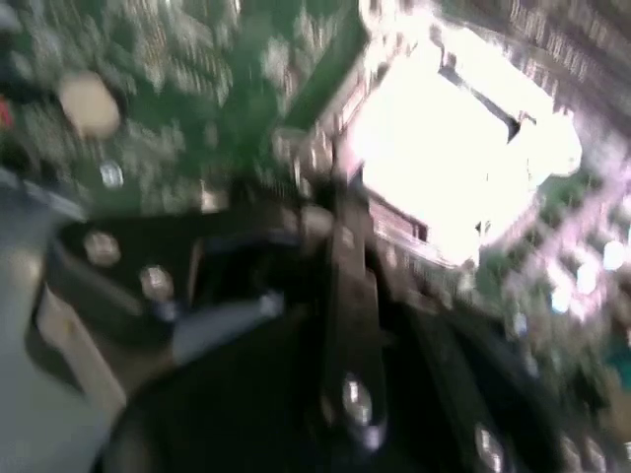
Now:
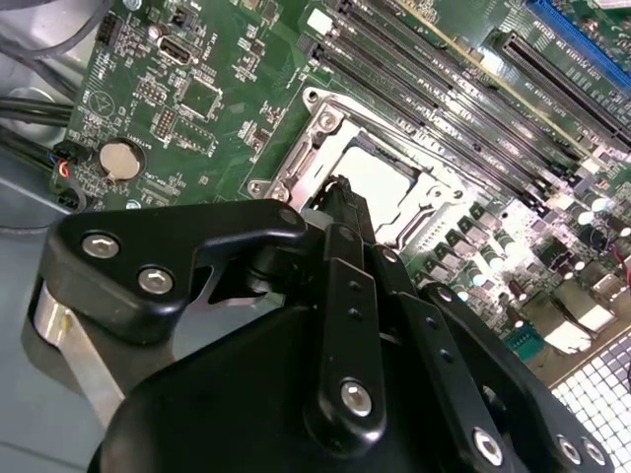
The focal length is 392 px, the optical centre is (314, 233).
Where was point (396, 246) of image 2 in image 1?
[476, 230]
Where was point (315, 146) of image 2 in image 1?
[373, 78]
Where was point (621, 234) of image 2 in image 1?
out of view
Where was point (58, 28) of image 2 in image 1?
out of view
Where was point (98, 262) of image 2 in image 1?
on the gripper
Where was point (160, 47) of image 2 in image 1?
out of view
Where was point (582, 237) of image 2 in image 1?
out of view
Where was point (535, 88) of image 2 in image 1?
out of view
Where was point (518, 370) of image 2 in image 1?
on the gripper
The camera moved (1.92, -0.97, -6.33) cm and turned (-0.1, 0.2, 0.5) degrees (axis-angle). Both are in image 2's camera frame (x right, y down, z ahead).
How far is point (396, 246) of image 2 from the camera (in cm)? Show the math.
In image 1: (476, 230)
Lens distortion: small
With the camera's turn undone = (476, 230) rotated by (0.1, -0.2, -0.5) degrees = (474, 228)
Parallax in x = 474 − 396 = 78 px
Pixels from centre = 474 − 314 = 160 px
Depth = (focal length × move right − pixels from centre × move ahead) / parallax = (392 × 1.92 − 160 × (-6.33)) / 78 = (752.64 − (-1012.8)) / 78 = 1765.44 / 78 = 22.6 cm
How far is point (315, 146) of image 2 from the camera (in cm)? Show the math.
In image 1: (373, 78)
Lens distortion: small
With the camera's turn undone = (373, 78) rotated by (0.1, -0.2, -0.5) degrees = (370, 77)
Parallax in y = 77 − 146 = -69 px
Pixels from centre = 77 − 233 = -156 px
Depth = (focal length × move down − pixels from centre × move ahead) / parallax = (392 × (-0.97) − (-156) × (-6.33)) / (-69) = (-380.24 − 987.48) / (-69) = -1367.72 / (-69) = 19.8 cm
